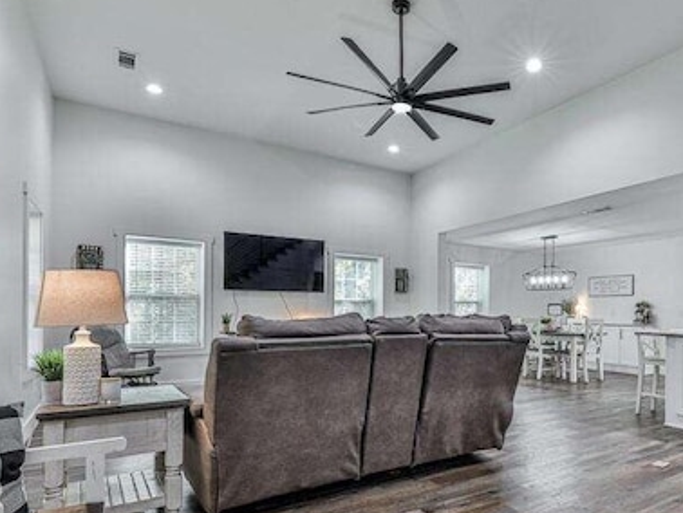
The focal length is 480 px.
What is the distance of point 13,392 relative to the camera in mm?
3532

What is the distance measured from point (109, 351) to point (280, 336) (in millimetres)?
3250

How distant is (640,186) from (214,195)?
493cm

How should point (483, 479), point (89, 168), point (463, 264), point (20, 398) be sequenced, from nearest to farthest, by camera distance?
point (483, 479) → point (20, 398) → point (89, 168) → point (463, 264)

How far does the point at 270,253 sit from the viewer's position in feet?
22.0

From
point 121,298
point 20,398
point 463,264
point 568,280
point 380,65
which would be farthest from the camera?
point 463,264

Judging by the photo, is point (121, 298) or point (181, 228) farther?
point (181, 228)

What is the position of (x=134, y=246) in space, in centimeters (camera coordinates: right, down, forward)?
(-243, -7, 610)

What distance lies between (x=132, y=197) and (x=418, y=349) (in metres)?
4.46

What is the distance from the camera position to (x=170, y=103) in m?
5.82

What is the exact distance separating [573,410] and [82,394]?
4.59m

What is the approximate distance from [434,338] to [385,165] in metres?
5.08

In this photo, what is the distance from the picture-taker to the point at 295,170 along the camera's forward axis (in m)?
7.10

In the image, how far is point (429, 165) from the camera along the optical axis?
7.61 metres

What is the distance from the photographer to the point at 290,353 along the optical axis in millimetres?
2468

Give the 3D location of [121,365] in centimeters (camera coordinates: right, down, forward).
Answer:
(-218, 114, 502)

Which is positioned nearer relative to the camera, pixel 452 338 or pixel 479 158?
pixel 452 338

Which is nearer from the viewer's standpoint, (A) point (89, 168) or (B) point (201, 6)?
(B) point (201, 6)

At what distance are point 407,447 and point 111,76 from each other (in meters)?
4.61

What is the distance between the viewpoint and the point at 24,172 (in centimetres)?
406

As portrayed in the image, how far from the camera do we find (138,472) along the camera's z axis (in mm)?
3054

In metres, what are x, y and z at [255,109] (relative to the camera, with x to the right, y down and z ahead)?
(-0.94, -1.64, 5.87)

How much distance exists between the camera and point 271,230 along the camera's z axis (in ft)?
22.4
